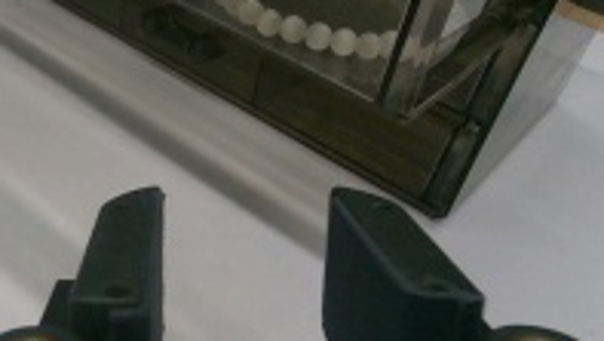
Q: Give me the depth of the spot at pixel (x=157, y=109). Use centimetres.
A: Its depth is about 24.7 centimetres.
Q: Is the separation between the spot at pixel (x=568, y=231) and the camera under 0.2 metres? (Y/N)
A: N
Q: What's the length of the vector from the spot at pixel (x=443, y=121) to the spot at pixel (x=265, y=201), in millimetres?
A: About 60 millimetres.
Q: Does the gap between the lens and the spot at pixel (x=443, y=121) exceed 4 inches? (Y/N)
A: Y
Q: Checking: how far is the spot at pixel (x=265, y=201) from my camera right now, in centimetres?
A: 21.9 centimetres or so.
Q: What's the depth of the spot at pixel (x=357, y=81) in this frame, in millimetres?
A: Looks like 140 millimetres.
